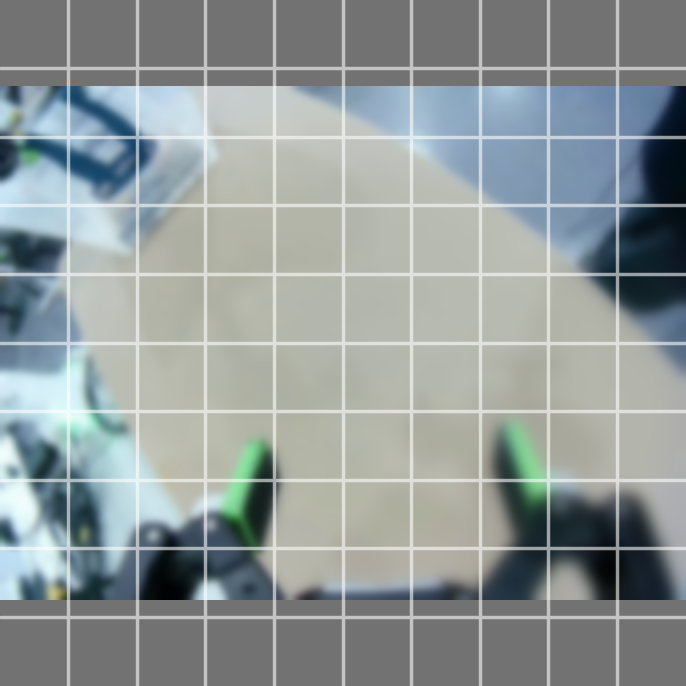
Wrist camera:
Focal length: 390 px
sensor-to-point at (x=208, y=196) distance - 57 centimeters.
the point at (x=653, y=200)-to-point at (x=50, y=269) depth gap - 160 centimeters.
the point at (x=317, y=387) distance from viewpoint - 46 centimeters.
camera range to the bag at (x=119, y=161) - 45 centimeters.
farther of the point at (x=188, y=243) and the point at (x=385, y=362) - The point at (x=188, y=243).
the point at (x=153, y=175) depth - 51 centimeters.
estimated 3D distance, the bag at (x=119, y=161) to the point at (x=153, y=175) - 7 centimeters.
